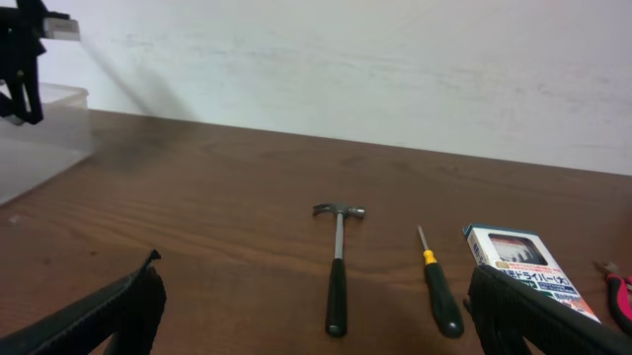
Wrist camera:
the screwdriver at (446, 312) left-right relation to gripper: Right
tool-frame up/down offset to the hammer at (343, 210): 13.9 cm down
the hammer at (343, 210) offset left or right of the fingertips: 3.6 cm to the right
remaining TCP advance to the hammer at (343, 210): 28.3 cm
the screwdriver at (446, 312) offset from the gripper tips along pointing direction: 13.5 cm
